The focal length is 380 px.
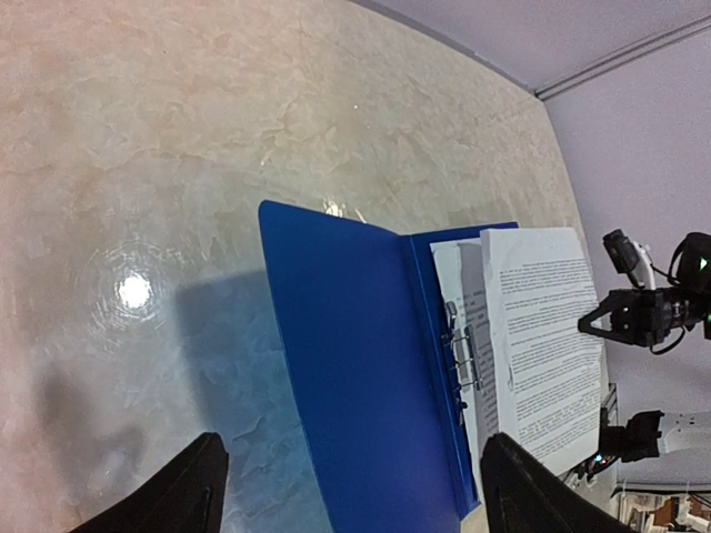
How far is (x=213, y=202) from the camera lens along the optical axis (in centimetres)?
25.5

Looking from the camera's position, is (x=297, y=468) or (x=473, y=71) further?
(x=473, y=71)

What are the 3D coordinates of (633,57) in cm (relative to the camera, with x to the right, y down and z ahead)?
(63.5, -46.1, 60.6)

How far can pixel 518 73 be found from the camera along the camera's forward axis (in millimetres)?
706

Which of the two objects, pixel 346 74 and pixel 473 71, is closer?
pixel 346 74

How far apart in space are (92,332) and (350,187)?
0.788 feet

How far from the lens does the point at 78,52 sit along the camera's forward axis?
20.2 cm

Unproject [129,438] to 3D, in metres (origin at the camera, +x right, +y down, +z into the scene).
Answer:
(-0.136, 0.108, 0.186)

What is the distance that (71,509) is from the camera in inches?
5.89

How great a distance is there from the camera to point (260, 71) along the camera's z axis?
302 mm

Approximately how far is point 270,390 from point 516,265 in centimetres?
28.4

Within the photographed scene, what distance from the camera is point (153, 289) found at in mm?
217

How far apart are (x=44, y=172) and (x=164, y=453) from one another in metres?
0.20

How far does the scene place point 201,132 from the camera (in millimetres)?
258

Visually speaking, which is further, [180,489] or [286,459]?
[286,459]

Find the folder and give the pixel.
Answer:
[344, 355]

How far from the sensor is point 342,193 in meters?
0.33

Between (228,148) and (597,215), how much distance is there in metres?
0.81
